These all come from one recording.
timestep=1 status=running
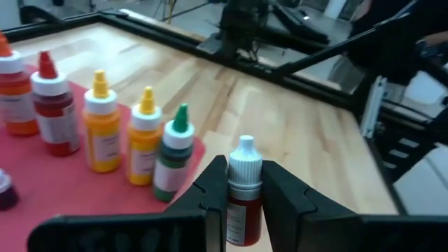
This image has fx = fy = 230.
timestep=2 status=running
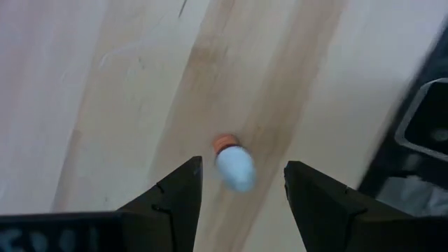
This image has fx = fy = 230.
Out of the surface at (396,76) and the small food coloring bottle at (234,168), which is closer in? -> The small food coloring bottle at (234,168)
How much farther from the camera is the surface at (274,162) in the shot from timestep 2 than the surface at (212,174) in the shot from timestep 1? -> 2.5 inches
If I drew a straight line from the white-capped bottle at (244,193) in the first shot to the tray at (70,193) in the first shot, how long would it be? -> 8.8 inches
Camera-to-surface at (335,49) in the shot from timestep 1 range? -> 20.7 inches
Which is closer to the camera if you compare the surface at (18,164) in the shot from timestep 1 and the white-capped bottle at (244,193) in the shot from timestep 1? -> The white-capped bottle at (244,193) in the shot from timestep 1
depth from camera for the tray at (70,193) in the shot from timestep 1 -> 9.2 inches
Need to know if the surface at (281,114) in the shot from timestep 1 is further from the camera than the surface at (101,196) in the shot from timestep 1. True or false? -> True
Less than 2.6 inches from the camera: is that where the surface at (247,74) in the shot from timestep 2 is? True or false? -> False
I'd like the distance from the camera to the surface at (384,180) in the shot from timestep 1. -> 15.6 inches
